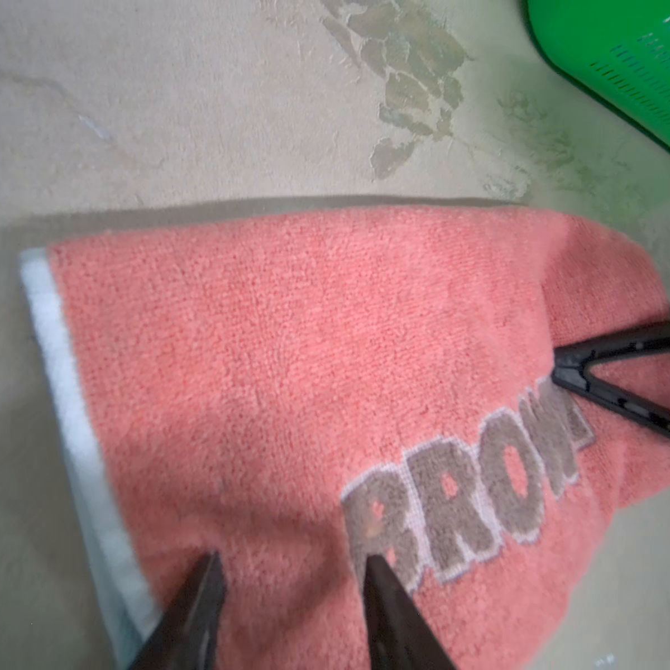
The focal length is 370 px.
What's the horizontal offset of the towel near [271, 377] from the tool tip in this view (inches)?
left 0.2 inches
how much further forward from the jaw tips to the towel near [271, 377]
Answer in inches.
1.2 inches
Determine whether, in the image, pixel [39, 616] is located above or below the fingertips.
below
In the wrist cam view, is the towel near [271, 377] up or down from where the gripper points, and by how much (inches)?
up 1.0 inches
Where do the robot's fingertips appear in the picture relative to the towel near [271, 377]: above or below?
below
